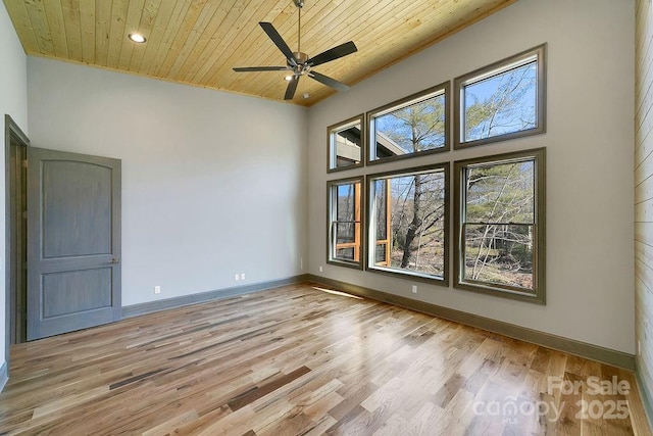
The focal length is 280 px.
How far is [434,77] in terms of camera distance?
157 inches

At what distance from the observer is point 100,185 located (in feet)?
12.7

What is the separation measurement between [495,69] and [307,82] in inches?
117

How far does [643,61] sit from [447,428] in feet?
10.4

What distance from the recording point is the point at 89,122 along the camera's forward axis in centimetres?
397

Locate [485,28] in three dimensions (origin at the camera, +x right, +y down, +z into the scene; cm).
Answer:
(198, -236, 347)

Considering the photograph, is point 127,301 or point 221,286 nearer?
point 127,301

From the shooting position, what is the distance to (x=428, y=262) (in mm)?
4273

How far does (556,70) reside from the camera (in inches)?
117

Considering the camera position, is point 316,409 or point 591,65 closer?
point 316,409

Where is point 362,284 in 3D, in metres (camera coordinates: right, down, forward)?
(0.67, 1.22, 5.12)

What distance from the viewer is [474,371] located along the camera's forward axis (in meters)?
2.61

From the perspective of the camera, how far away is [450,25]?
3561mm

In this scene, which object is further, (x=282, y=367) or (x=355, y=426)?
(x=282, y=367)

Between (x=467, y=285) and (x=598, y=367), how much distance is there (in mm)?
1356

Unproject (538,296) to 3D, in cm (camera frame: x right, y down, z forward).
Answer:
(236, 87, 310)

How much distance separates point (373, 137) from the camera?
199 inches

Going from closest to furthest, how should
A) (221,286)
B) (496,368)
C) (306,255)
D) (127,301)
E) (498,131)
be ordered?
1. (496,368)
2. (498,131)
3. (127,301)
4. (221,286)
5. (306,255)

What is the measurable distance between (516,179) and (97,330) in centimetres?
566

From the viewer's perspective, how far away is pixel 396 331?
11.6ft

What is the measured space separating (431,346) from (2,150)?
4663 mm

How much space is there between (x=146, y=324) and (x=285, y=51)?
3909 mm

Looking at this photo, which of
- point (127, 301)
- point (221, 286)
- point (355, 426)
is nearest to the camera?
point (355, 426)
